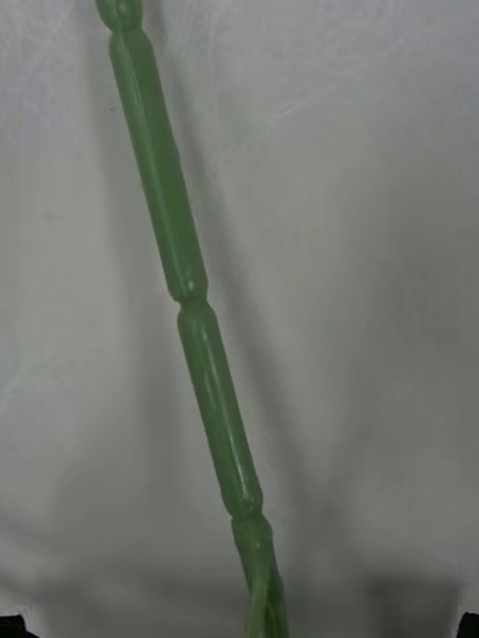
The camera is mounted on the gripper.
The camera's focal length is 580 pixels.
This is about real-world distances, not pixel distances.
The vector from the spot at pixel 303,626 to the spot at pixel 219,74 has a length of 10cm.
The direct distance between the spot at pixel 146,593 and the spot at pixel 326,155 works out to 9cm.
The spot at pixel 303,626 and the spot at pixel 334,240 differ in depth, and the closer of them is the spot at pixel 334,240.
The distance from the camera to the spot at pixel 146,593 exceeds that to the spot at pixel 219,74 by 3cm.
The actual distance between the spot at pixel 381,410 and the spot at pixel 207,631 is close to 6cm.
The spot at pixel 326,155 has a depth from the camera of 8cm.
